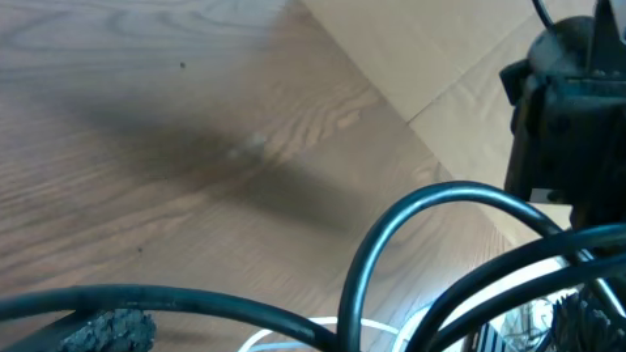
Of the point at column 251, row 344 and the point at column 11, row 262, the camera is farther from the point at column 251, row 344.
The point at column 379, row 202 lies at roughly 0.714 m from the camera.
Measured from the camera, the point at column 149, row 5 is 0.642 m away.
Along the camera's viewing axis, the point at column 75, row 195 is 0.399 m out.
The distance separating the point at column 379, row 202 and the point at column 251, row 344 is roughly 0.363 m.
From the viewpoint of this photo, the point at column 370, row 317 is 0.537 m away.
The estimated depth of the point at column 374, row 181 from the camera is 0.746 m.
